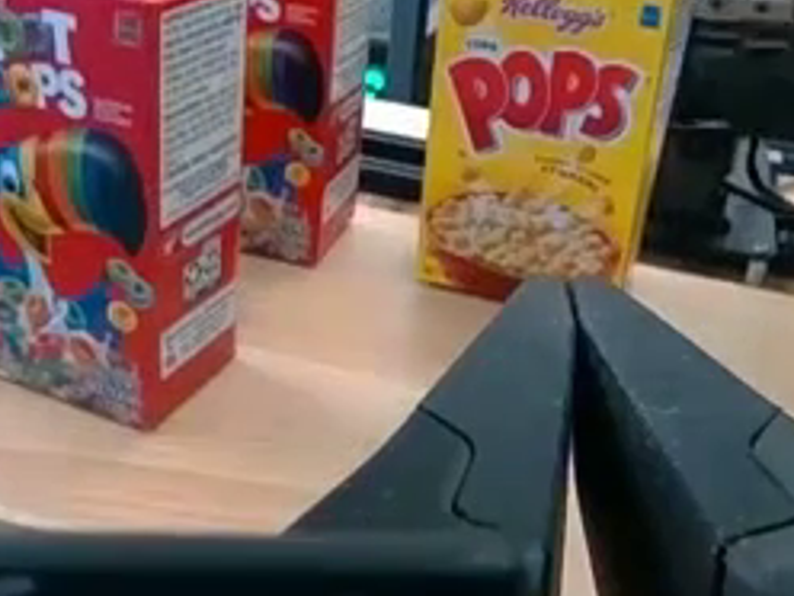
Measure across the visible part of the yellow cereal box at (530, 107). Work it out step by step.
Actual size ≈ 7.5 cm
Edge pixels: (433, 97), (665, 122)
Size in the image = √((665 - 433)² + (122 - 97)²) = 233 px
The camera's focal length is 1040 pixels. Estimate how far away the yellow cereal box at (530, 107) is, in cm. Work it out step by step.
Distance = focal length · actual size / size in the image = 1040 · 7.5 / 233 = 33.5 cm
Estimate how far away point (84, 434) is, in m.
0.277
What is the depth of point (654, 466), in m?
0.073
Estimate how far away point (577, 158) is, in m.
0.335
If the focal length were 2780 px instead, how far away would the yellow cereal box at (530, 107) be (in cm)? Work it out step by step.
Distance = focal length · actual size / size in the image = 2780 · 7.5 / 233 = 89.5 cm
